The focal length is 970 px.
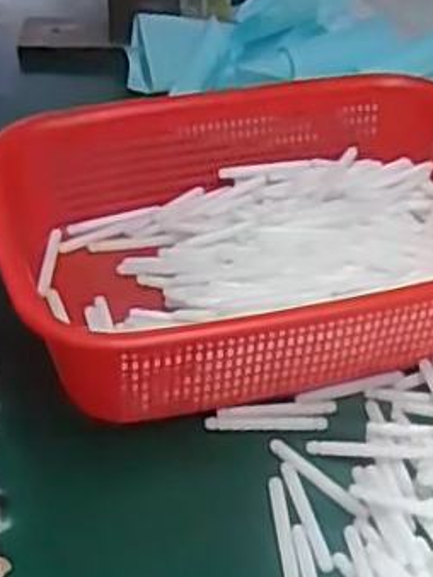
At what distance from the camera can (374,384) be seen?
0.48m

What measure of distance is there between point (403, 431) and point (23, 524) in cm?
17.8

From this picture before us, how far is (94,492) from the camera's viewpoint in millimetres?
439

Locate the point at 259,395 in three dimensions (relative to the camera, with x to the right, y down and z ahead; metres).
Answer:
(0.021, 0.051, 0.464)

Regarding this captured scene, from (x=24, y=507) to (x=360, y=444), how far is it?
0.15m

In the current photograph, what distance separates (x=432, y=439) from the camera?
0.44 meters

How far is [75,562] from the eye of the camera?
0.43 metres

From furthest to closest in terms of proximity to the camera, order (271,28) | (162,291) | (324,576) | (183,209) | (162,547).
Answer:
1. (271,28)
2. (183,209)
3. (162,291)
4. (162,547)
5. (324,576)

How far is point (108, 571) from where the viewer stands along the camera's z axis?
0.43 metres

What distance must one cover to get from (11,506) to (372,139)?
12.40 inches

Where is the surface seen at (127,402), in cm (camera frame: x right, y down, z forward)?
(-4.1, 5.2, 44.6)

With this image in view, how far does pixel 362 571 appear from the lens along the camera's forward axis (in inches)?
15.38

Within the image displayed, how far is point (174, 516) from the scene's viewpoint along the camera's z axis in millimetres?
441

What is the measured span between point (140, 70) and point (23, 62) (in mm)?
88

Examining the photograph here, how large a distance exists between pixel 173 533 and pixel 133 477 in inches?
1.24

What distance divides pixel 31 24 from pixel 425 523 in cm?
51.1

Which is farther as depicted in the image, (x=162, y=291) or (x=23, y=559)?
(x=162, y=291)

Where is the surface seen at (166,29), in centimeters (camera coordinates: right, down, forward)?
(-3.7, -19.2, 72.8)

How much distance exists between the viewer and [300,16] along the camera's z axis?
2.432 ft

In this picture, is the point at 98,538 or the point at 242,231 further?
the point at 242,231

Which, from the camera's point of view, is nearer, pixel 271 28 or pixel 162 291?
pixel 162 291

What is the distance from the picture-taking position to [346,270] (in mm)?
513

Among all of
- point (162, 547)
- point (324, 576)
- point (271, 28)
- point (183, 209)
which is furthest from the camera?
point (271, 28)
